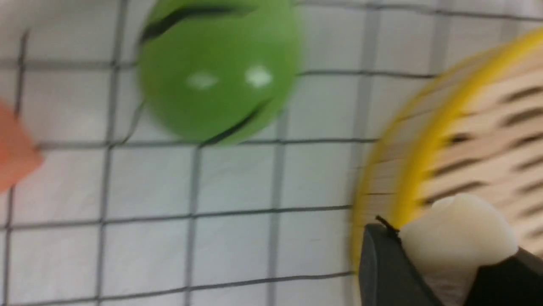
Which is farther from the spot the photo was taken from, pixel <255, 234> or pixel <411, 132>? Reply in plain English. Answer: Pixel <255, 234>, it's more distant.
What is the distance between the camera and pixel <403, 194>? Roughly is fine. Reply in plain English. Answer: 0.18 m or so.
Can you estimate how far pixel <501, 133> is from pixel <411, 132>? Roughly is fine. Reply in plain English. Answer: Approximately 0.07 m.
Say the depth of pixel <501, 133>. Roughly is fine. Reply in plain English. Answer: Estimated at 0.23 m.
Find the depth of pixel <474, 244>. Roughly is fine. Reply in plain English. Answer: Its depth is about 0.10 m.
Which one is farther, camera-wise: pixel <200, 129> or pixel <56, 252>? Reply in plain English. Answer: pixel <56, 252>
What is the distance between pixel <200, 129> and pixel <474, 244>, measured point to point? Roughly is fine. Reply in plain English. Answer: approx 0.12 m
